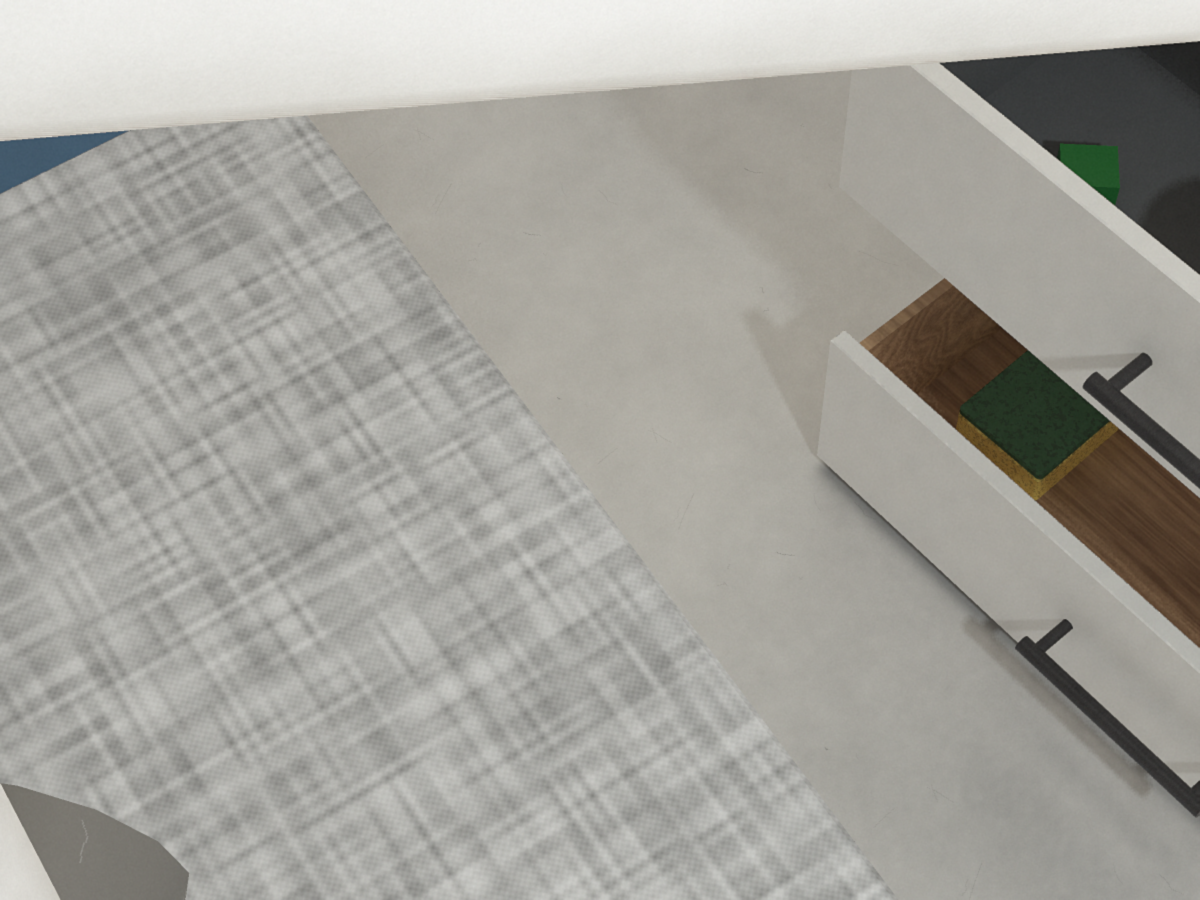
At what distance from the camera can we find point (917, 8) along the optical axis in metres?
0.363

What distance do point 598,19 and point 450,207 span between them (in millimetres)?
1400

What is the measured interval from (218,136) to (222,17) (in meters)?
0.647

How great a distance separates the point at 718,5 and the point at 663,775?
0.478 metres

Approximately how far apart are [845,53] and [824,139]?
1.392 meters

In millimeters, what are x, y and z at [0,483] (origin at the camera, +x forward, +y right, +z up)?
(846, -211, -12)

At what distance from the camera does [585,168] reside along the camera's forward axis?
173.3 cm

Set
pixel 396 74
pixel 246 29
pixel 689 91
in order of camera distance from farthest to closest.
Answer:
pixel 689 91, pixel 396 74, pixel 246 29

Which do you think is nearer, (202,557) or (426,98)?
(426,98)

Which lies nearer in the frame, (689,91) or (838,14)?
(838,14)

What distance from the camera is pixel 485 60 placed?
32.3 centimetres

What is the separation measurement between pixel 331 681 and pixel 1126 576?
2.797ft

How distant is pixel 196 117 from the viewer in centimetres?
31.2

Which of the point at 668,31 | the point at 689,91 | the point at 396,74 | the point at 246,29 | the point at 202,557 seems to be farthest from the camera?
the point at 689,91

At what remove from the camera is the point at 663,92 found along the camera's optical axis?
1768 mm

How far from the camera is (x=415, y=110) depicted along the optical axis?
1764 millimetres

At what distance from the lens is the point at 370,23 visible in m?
0.303

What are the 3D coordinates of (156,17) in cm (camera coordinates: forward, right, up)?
(28.4, -5.2, 5.1)

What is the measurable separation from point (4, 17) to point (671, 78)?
0.379 ft

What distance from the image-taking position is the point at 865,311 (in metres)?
1.664

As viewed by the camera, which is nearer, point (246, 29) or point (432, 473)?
point (246, 29)

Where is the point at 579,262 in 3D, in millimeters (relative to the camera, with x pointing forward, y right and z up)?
(1690, -14, 132)

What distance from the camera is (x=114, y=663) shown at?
31.83 inches
